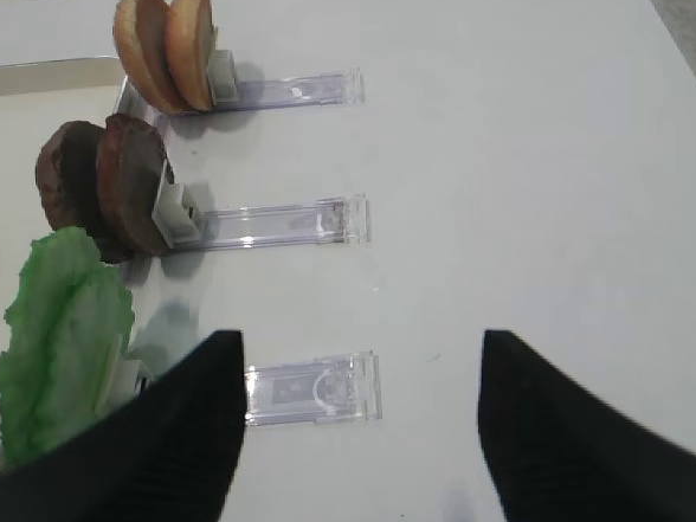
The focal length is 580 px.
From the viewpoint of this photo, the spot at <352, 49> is 52.3 centimetres away.
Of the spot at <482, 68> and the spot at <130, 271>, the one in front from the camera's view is the spot at <130, 271>.
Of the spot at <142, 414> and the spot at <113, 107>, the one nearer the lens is the spot at <142, 414>.
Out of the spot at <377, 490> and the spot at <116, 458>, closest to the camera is the spot at <116, 458>.
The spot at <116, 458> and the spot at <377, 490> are 25.4 centimetres apart.
